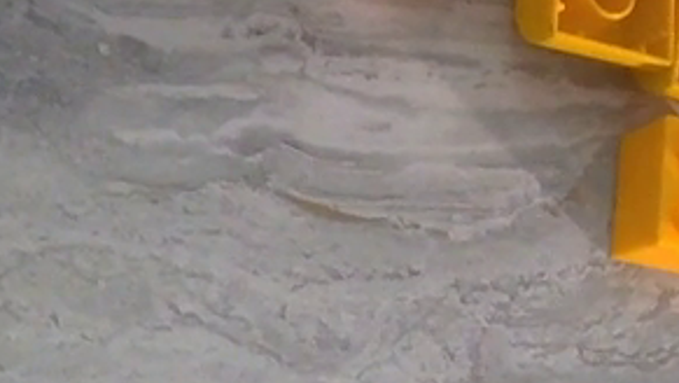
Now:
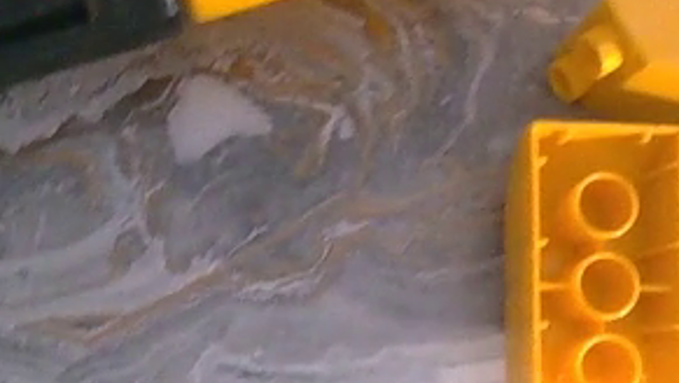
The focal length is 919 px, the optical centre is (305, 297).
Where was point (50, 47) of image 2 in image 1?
out of view
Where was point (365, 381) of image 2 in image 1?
out of view
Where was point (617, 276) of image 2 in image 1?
out of view
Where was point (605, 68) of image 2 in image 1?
out of view
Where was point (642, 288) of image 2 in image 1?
out of view
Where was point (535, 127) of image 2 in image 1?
out of view
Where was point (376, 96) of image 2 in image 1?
out of view
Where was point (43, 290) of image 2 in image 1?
out of view
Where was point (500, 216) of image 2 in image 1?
out of view
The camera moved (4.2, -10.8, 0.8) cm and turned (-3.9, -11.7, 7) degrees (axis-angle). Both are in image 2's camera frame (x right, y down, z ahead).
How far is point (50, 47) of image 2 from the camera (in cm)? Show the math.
Match in image 1: out of view, so can't triangulate
Depth by eye: about 16.4 cm
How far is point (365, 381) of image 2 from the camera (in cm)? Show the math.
Match in image 1: out of view, so can't triangulate
Depth by eye: about 19.5 cm
